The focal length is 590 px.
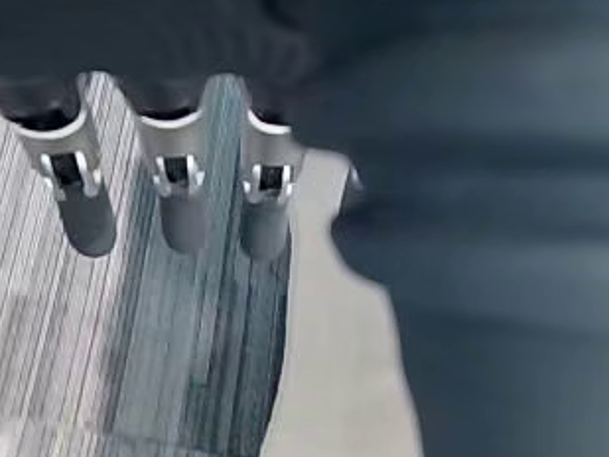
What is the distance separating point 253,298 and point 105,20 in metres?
0.614

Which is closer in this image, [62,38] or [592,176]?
[592,176]

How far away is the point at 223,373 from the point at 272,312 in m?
0.099

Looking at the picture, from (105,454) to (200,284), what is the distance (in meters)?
0.202

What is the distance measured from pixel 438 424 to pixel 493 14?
3.6cm

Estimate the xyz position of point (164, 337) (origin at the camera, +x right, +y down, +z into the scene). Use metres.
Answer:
(-0.144, 0.114, 0.598)

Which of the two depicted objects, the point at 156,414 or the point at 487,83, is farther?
the point at 156,414

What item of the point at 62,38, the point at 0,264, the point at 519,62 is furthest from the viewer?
the point at 0,264

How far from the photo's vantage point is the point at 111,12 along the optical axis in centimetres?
7.2

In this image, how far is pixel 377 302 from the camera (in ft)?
1.148

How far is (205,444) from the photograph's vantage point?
59.6 cm

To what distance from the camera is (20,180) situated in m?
0.553

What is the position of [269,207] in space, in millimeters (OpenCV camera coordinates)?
(-10, -5, 166)

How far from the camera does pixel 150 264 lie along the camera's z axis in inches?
24.00

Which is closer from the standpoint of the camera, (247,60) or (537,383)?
(537,383)

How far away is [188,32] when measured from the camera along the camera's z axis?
75mm

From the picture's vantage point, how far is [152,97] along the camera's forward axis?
0.125m

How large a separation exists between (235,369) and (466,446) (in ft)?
1.986

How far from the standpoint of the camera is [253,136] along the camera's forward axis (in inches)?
5.41

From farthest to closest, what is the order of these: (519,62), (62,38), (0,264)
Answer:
(0,264)
(62,38)
(519,62)

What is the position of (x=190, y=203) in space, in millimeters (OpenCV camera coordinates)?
(-34, -7, 177)

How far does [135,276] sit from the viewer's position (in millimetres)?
595
